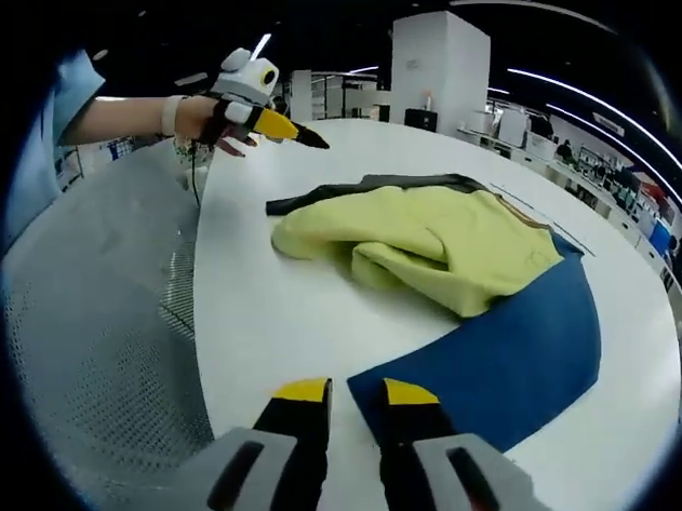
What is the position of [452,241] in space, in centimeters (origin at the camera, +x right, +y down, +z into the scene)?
(10.1, -1.4, 19.0)

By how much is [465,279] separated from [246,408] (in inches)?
6.63

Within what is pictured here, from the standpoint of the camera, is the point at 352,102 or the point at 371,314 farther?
the point at 352,102

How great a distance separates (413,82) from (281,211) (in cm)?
310.8

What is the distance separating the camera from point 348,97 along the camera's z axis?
5.006m

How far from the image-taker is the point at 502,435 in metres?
0.078

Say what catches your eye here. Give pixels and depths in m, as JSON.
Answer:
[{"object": "yellow cloth", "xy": [448, 238], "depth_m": 0.191}, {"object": "blue panel", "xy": [523, 341], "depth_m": 0.117}]

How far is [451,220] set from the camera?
0.816ft

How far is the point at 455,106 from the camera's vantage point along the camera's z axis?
6.807 feet

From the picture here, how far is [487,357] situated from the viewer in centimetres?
12.0

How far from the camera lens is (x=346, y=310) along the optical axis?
16.6 centimetres

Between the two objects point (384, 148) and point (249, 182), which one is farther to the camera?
point (384, 148)

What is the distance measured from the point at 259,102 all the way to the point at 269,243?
0.687ft

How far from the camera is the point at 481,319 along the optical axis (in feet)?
0.467

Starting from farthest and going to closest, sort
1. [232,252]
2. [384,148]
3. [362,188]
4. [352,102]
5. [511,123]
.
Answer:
1. [352,102]
2. [511,123]
3. [384,148]
4. [362,188]
5. [232,252]

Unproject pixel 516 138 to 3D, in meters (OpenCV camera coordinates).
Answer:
(1.693, -1.204, 1.534)

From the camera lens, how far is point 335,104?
5.183 meters

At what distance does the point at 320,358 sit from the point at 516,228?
0.305m
